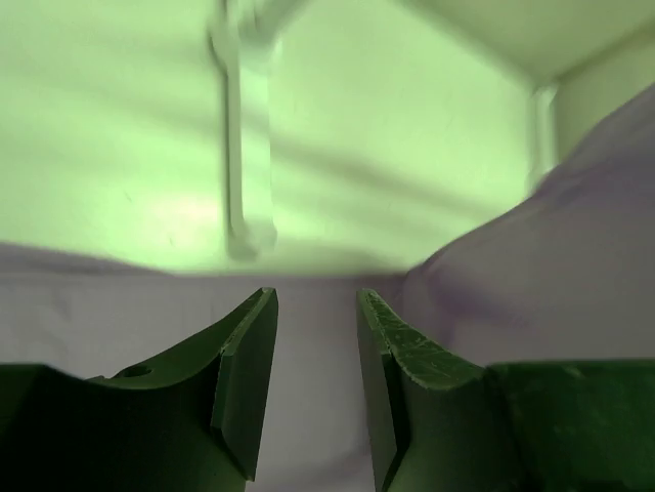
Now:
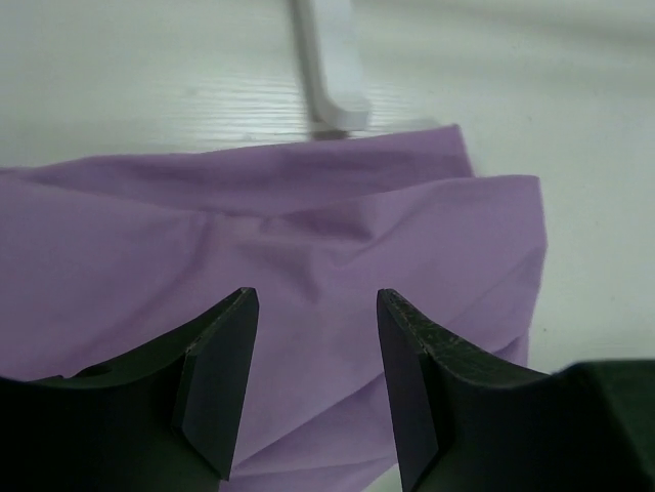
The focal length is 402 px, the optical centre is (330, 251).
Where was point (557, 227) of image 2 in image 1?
hidden
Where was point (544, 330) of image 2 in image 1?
hidden
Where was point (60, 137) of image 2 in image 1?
[22, 225]
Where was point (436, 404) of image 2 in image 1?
on the gripper
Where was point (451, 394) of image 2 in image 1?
on the gripper
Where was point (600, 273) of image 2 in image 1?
hidden
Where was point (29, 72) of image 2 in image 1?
[12, 173]
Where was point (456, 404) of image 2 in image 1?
on the gripper
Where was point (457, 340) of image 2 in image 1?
on the gripper
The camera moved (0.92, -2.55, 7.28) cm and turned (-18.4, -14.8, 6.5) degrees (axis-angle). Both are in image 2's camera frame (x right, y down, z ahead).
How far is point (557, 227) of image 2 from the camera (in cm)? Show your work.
In image 1: hidden, so can't triangulate
Depth by eye ≈ 34.7 cm
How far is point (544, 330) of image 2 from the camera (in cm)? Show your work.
In image 1: hidden, so can't triangulate
Depth by eye ≈ 34.3 cm
